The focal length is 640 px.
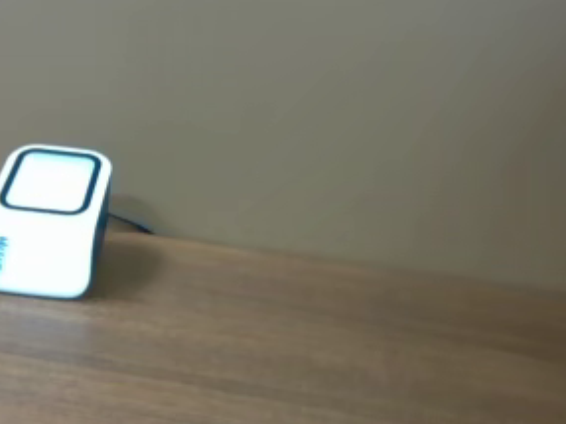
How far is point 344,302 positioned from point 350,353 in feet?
0.258

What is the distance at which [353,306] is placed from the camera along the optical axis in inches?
21.72

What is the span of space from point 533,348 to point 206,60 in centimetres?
36.9

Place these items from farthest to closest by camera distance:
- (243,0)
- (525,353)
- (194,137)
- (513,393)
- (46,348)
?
(194,137) > (243,0) > (525,353) > (513,393) > (46,348)

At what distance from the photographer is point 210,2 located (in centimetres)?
55.7

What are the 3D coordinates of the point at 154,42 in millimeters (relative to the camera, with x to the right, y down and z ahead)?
(-114, -149, 569)

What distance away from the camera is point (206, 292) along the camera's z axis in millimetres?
534

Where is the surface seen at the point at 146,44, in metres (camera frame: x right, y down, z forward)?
(-0.121, -0.147, 0.569)

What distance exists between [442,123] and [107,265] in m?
0.324

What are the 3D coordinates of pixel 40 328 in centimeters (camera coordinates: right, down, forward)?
(-17.6, 8.4, 44.6)

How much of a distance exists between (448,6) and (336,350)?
300mm

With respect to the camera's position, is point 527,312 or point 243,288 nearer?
point 243,288

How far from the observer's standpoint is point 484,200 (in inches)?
24.27

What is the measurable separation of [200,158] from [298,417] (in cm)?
28.7

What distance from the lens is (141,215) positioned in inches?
24.63

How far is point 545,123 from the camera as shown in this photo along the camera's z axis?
0.591 m

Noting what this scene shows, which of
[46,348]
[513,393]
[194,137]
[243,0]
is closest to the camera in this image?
[46,348]

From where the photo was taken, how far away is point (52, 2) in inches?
21.92

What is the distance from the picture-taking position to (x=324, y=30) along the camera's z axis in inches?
22.21

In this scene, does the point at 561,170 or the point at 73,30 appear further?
the point at 561,170

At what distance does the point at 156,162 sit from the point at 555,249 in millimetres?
390

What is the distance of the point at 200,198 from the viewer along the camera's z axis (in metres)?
0.618
